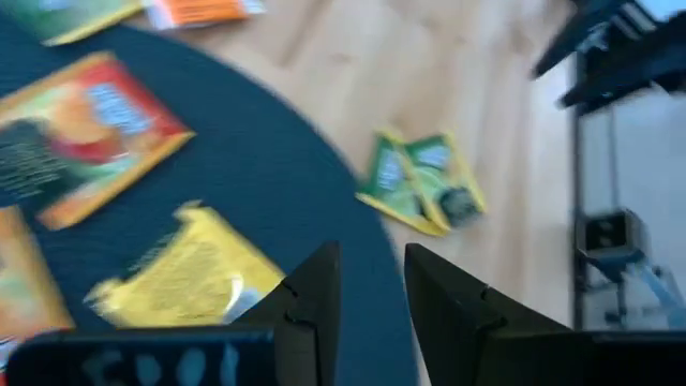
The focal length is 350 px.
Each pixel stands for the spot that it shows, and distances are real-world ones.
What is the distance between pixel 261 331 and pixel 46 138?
7.59 inches

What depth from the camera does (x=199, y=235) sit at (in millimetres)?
186

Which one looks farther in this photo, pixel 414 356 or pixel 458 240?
pixel 458 240

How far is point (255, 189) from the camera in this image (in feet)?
0.69

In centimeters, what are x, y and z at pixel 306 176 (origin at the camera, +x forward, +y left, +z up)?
(23.0, 2.6, 1.3)

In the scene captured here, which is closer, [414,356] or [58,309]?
[58,309]

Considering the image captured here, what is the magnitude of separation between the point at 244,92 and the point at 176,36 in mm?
53

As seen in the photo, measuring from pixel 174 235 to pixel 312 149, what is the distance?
10.3cm

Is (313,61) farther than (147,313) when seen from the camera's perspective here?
Yes

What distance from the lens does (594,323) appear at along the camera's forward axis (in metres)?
0.32

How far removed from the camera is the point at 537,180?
352 millimetres

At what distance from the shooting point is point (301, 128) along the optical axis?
24.0cm

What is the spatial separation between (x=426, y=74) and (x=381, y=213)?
0.15 metres

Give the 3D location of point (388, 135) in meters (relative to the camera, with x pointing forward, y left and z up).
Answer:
(0.273, -0.033, 0.048)

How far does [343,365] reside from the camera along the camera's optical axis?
20.4 centimetres

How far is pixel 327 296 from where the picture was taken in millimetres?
71

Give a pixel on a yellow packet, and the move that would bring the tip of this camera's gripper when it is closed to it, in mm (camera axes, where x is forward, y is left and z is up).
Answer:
(189,272), offset (68, 91, -20)

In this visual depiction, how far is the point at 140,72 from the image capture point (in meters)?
0.20
